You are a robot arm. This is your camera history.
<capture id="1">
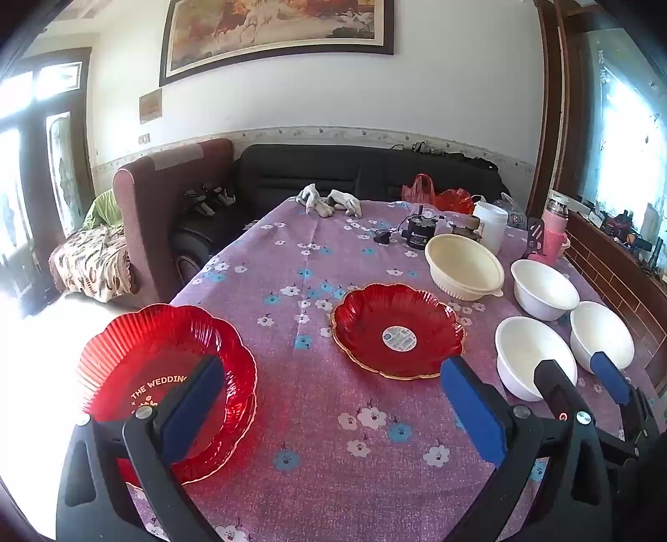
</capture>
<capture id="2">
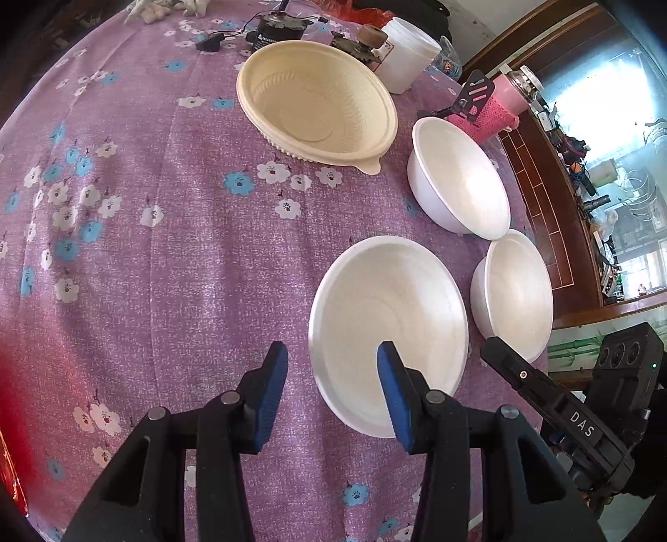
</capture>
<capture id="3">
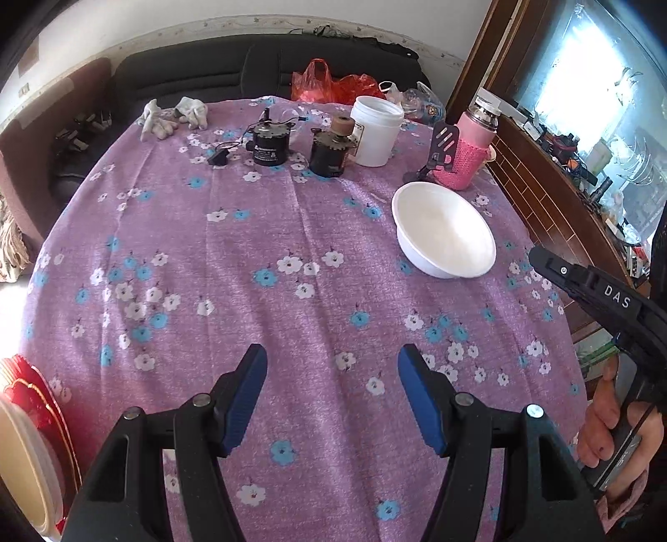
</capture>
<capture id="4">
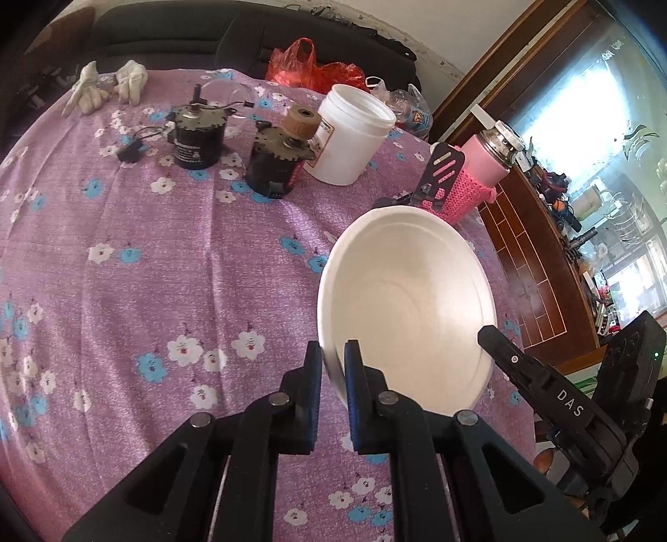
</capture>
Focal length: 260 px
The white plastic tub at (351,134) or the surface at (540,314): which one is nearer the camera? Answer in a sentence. That's the white plastic tub at (351,134).
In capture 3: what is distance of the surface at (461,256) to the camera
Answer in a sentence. The surface at (461,256) sits about 0.33 m away.
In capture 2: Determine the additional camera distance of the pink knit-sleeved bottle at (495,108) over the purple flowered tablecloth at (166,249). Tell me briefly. By about 0.12 m.
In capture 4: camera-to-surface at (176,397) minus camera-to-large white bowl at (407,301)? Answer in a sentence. That's about -0.06 m.
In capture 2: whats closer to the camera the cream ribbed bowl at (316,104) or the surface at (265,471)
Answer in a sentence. The surface at (265,471) is closer.
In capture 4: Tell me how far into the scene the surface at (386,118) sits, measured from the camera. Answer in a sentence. It's roughly 0.24 m from the lens.
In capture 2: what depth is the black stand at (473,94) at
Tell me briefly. Looks like 0.25 m.
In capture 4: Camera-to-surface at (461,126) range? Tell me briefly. 1.07 m or so.
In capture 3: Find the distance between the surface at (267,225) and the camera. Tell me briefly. Somewhere near 0.30 m.
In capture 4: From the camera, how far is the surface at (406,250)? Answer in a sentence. Its depth is about 0.19 m.
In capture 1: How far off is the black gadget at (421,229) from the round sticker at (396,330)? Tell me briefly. Around 0.27 m, point to point.
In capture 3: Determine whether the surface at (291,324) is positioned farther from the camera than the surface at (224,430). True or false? True
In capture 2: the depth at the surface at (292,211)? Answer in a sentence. The camera is 0.19 m from the surface at (292,211).
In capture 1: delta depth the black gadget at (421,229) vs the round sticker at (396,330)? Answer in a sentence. My estimate is 0.18 m.
